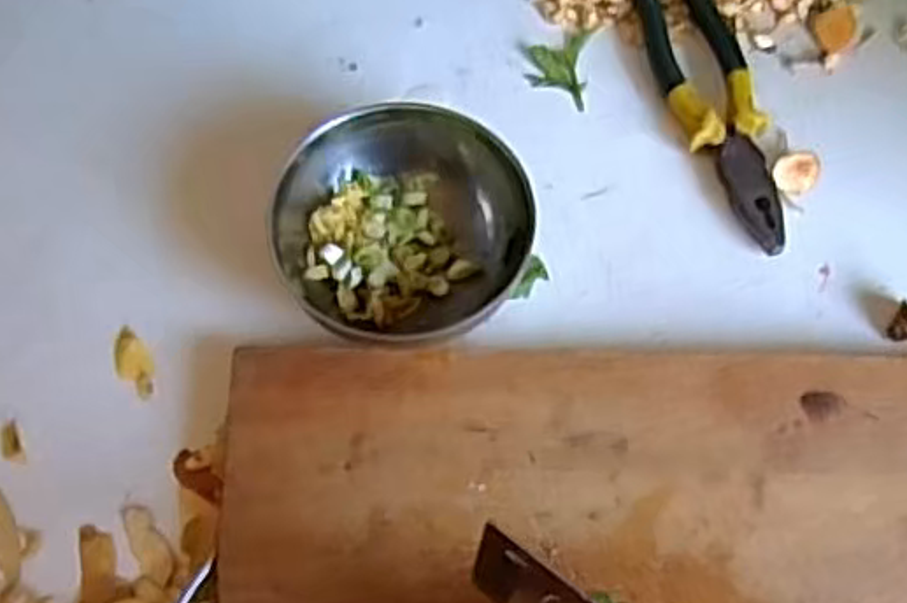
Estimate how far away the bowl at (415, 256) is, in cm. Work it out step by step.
Endpoints: (269, 223), (537, 223)
True span ≈ 15.2 cm
Span in pixels = 537 - 269 = 268 px
Focal length ≈ 1060 px
Distance = focal length * true span / span in pixels = 1060 * 15.2 / 268 = 60.1 cm
